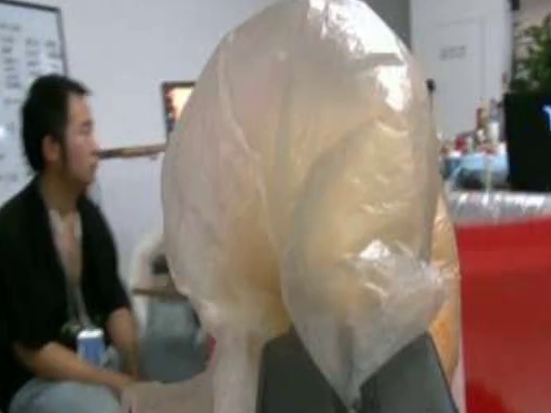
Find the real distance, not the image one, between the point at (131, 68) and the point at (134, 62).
48 millimetres.
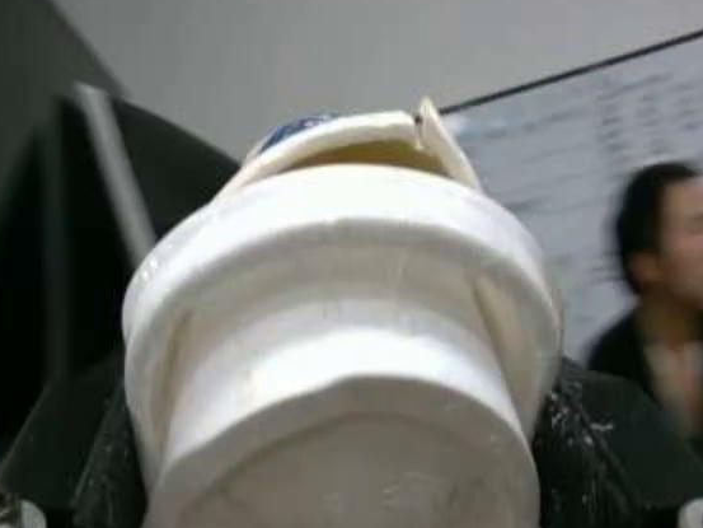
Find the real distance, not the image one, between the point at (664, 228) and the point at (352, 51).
1428 millimetres.
